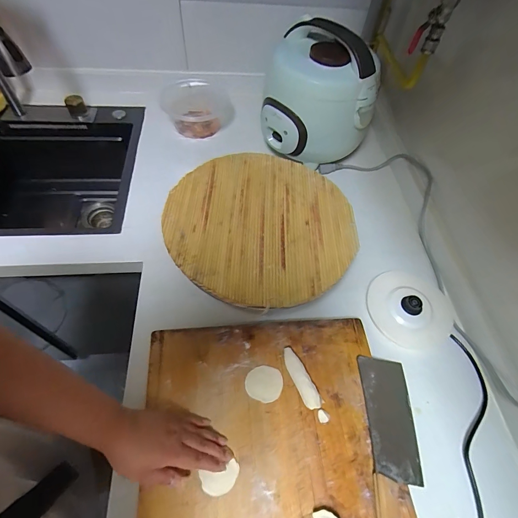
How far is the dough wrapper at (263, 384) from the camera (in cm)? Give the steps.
Edge pixels: (244, 384), (283, 384)
Real size ≈ 5.9 cm
Size in the image = 283 - 244 = 39 px
Focal length ≈ 320 px
Depth = focal length × real size / size in the image = 320 × 5.9 / 39 = 48.4 cm
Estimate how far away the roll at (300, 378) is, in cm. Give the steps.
Edge pixels: (285, 347), (316, 409)
Real size ≈ 10.6 cm
Size in the image = √((316 - 285)² + (409 - 347)²) = 69 px
Depth = focal length × real size / size in the image = 320 × 10.6 / 69 = 49.2 cm
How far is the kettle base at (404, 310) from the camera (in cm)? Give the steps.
Edge pixels: (367, 310), (452, 310)
Real size ≈ 15.4 cm
Size in the image = 452 - 367 = 85 px
Depth = focal length × real size / size in the image = 320 × 15.4 / 85 = 58.0 cm
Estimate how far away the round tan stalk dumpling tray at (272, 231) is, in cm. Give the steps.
Edge pixels: (161, 229), (356, 229)
Real size ≈ 34.4 cm
Size in the image = 356 - 161 = 195 px
Depth = focal length × real size / size in the image = 320 × 34.4 / 195 = 56.5 cm
